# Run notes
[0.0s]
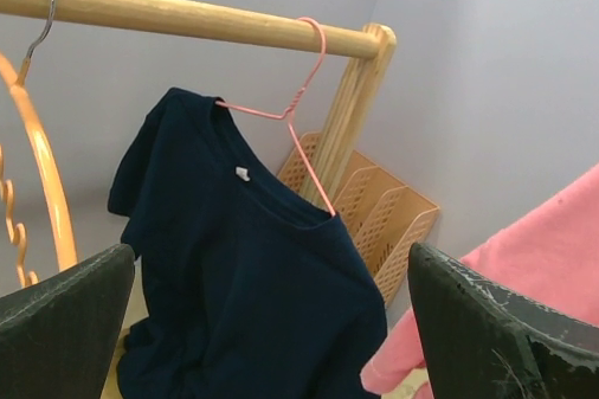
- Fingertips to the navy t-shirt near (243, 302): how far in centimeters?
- around 43.8 centimetres
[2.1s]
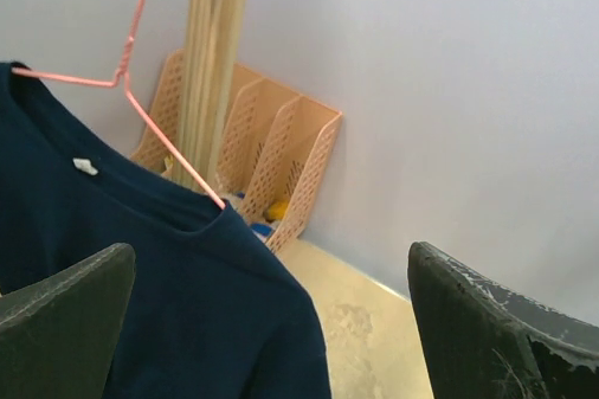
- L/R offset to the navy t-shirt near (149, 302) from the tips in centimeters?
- left: 12.6 centimetres
